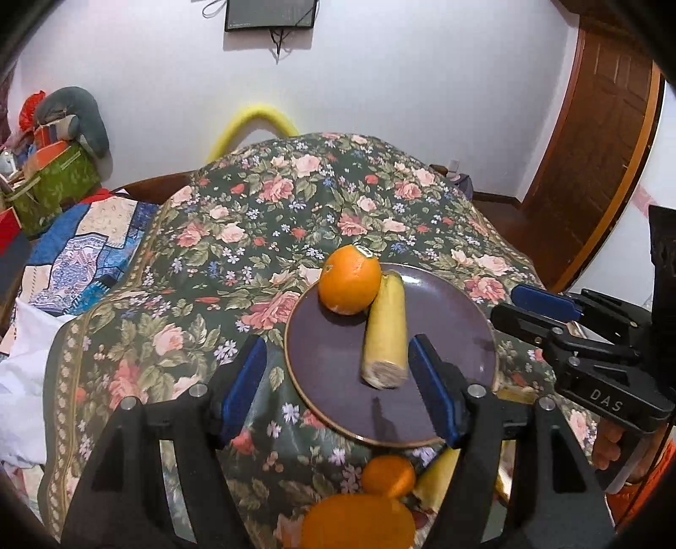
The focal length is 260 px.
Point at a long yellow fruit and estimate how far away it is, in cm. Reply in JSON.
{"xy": [385, 343], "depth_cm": 19.0}
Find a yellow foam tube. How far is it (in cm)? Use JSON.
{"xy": [264, 111], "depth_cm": 105.0}
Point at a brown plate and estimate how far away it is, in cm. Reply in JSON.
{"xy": [322, 342], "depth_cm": 21.5}
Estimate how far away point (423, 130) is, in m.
1.329
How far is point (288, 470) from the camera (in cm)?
13.8
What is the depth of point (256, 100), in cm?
101.4
